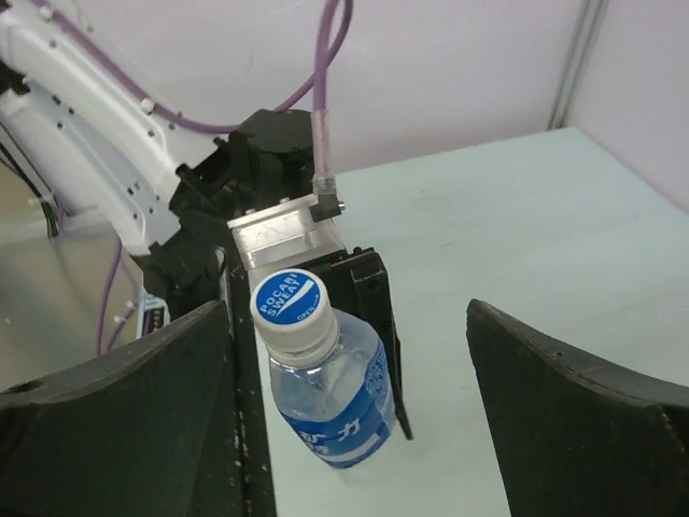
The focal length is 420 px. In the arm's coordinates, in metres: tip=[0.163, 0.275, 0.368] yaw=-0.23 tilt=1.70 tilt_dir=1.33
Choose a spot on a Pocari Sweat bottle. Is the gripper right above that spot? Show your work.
Pocari Sweat bottle: at (328, 365)
Where the gripper would land: (353, 394)
Offset right in the image ~ -0.010 m
Offset up in the image ~ 0.004 m
Image right, in the arm's axes = (cos(yaw), sin(yaw)) = (cos(-0.23), sin(-0.23)) = (0.974, -0.228)
Image up, in the arm's axes = (-sin(yaw), cos(yaw)) = (0.228, 0.974)
Move = offset right * image right + offset up * image up = -0.010 * (0.974, -0.228) + 0.004 * (0.228, 0.974) = (-0.009, 0.006) m
Goal = tip + move = (0.163, 0.275) + (-0.009, 0.006) = (0.154, 0.281) m
Length of the move = sqrt((-0.009)**2 + 0.006**2) = 0.011 m
Lined up (within 0.02 m)? 0.011 < 0.02, so yes
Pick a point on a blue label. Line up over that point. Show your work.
Blue label: at (346, 441)
Where the gripper would land: (353, 394)
Offset right in the image ~ -0.005 m
Offset up in the image ~ -0.007 m
Image right, in the arm's axes = (cos(yaw), sin(yaw)) = (cos(-0.23), sin(-0.23)) = (0.974, -0.228)
Image up, in the arm's axes = (-sin(yaw), cos(yaw)) = (0.228, 0.974)
Move = offset right * image right + offset up * image up = -0.005 * (0.974, -0.228) + (-0.007) * (0.228, 0.974) = (-0.006, -0.006) m
Goal = tip + move = (0.163, 0.275) + (-0.006, -0.006) = (0.157, 0.269) m
Length of the move = sqrt((-0.006)**2 + (-0.006)**2) = 0.008 m
Already lined up (within 0.02 m)? 0.008 < 0.02, so yes
